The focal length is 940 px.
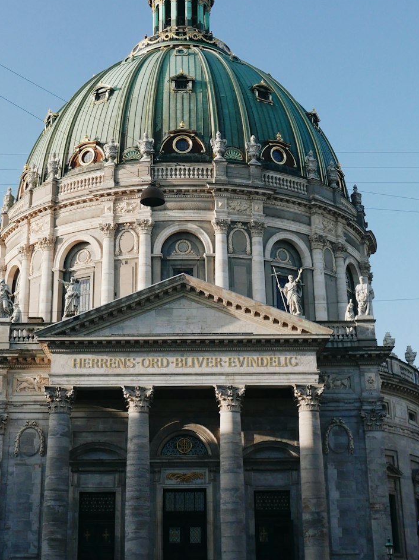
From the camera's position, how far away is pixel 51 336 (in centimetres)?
4266

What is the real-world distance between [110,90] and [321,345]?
26296 mm

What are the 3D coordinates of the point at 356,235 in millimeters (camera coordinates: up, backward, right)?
(2953, -62664, 9710)

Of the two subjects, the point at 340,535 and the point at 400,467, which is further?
the point at 400,467

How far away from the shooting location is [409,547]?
172 feet

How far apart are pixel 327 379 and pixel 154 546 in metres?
11.6

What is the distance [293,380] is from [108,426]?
9.71 meters

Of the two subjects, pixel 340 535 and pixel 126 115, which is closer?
pixel 340 535

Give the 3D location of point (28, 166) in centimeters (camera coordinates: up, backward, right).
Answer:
(771, -6370, -1230)

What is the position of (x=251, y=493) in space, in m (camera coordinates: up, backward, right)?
(-10.19, -45.80, 2.02)

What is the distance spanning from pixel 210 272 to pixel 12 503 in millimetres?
17119

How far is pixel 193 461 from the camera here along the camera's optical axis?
4600cm

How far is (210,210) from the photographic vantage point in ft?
184

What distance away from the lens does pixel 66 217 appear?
57.9 meters

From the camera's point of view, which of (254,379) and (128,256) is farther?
(128,256)

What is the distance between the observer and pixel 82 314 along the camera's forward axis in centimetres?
4273

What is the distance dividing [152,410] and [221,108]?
867 inches

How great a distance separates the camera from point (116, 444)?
45921mm

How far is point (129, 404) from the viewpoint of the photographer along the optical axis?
1667 inches

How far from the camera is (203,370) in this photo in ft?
141

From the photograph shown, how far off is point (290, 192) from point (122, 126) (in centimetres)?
1143
